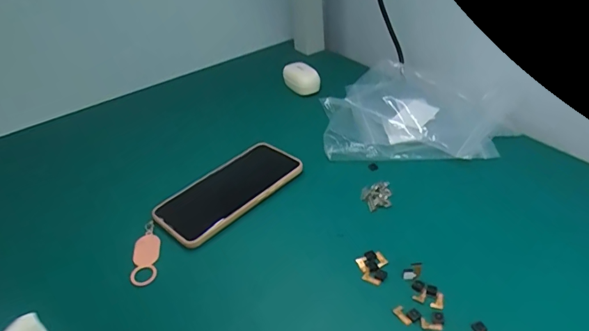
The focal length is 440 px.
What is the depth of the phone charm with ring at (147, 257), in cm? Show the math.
Edges: (150, 220), (141, 287)
True span: about 6.5 cm
Span in pixels = sqrt((150 - 141)^2 + (287 - 220)^2) = 68 px
Distance = focal length * true span / span in pixels = 440 * 6.5 / 68 = 42.1 cm
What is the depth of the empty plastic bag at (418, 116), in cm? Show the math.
Edges: (323, 136), (516, 134)
True span: about 24.9 cm
Span in pixels = sqrt((516 - 323)^2 + (136 - 134)^2) = 193 px
Distance = focal length * true span / span in pixels = 440 * 24.9 / 193 = 56.8 cm
